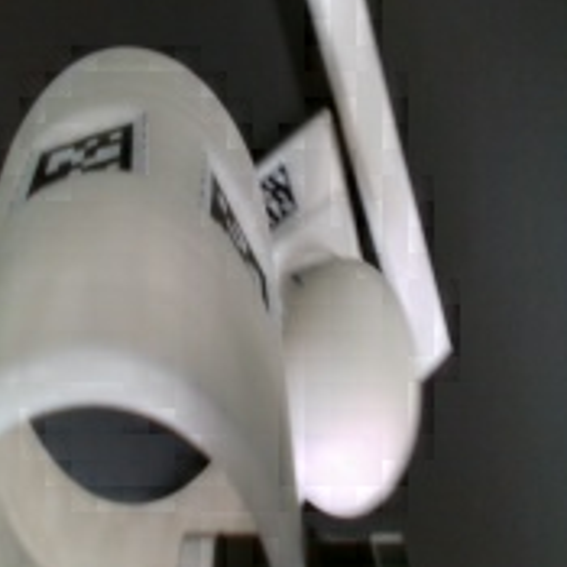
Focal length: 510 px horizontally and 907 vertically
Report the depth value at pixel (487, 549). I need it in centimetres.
38.6 centimetres
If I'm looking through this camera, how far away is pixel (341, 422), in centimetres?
19.4 centimetres
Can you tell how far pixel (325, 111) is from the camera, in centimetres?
31.1 centimetres
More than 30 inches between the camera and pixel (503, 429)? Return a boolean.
False
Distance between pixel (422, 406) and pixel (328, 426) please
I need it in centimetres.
18.5 centimetres
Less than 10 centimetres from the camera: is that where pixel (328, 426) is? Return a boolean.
False
